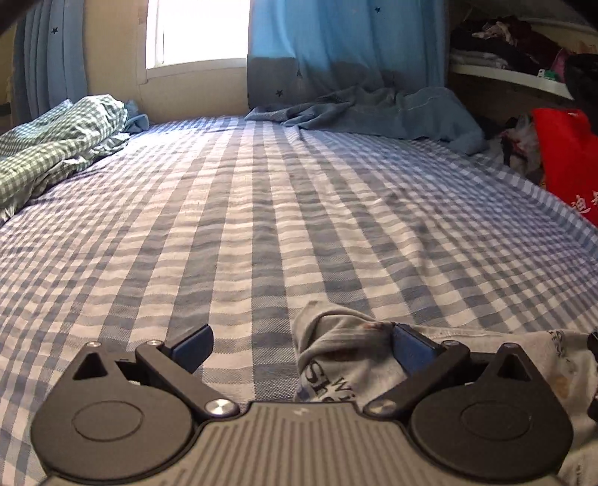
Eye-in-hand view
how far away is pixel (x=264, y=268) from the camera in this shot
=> 248 millimetres
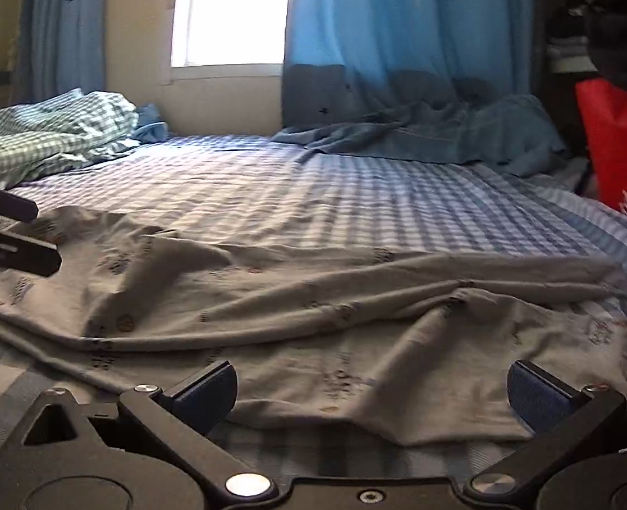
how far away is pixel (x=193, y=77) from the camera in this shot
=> 1513 millimetres
